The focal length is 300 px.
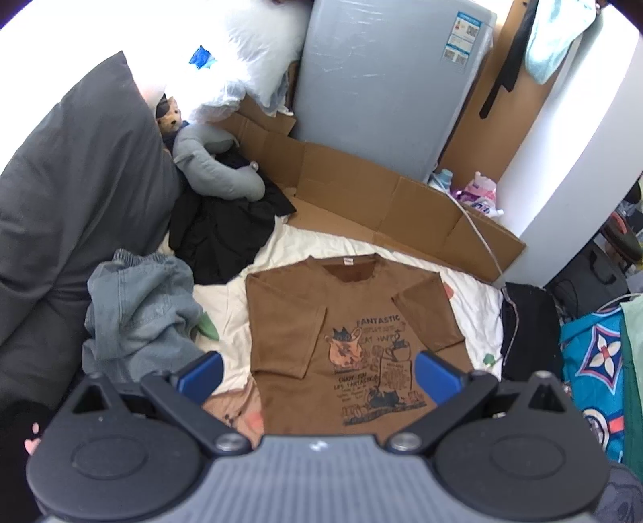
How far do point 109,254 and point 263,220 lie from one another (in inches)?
14.46

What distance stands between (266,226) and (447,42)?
24.91 inches

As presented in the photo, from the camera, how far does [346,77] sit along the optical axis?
62.3cm

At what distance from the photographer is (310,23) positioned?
53.1 cm

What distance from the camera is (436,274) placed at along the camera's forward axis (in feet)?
2.698

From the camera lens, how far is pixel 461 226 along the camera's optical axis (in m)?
0.780

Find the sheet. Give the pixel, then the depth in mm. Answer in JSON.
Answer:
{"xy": [478, 318], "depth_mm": 770}

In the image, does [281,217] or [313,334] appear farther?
[281,217]

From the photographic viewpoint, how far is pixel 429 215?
0.809m

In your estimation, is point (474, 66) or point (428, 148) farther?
point (428, 148)

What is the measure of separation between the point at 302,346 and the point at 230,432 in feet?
1.851

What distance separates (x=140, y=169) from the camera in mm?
513

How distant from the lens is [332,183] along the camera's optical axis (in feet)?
2.820

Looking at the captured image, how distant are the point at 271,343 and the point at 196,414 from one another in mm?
549

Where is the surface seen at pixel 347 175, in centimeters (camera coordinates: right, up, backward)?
(7.8, 30.0, -82.2)

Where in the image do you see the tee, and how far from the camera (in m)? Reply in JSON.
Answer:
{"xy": [354, 322], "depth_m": 0.686}

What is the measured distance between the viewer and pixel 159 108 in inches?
22.44

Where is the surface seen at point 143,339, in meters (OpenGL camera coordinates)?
(-0.308, -0.102, -0.450)

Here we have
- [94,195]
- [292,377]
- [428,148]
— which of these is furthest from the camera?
[428,148]
